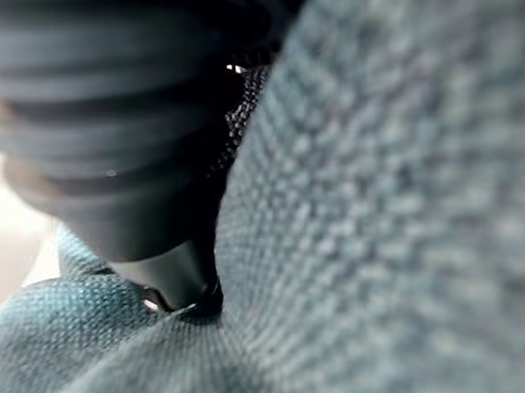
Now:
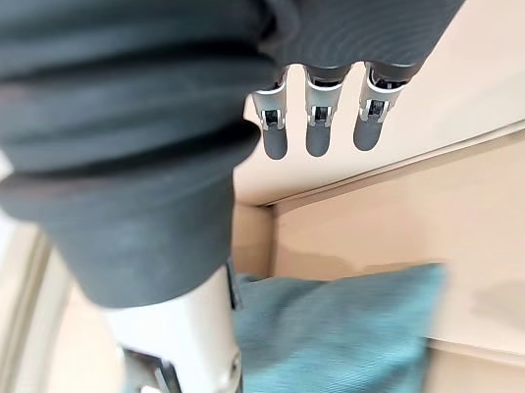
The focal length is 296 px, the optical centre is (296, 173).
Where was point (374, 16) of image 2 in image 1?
moved
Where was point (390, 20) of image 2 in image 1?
moved
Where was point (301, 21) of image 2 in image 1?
moved
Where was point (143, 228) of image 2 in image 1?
moved
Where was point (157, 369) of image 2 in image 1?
on the gripper
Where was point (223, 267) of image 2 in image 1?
on the gripper
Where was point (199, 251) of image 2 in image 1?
on the gripper
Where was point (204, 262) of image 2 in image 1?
on the gripper
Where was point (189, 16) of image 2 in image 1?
on the gripper
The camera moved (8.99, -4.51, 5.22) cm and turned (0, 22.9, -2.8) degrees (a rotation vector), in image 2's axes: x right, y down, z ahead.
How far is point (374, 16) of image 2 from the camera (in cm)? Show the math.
Match in image 1: it moved, so can't triangulate
Depth ≈ 6.7 cm
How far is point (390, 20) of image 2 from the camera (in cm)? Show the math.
Match in image 1: it moved, so can't triangulate
Depth ≈ 6.8 cm
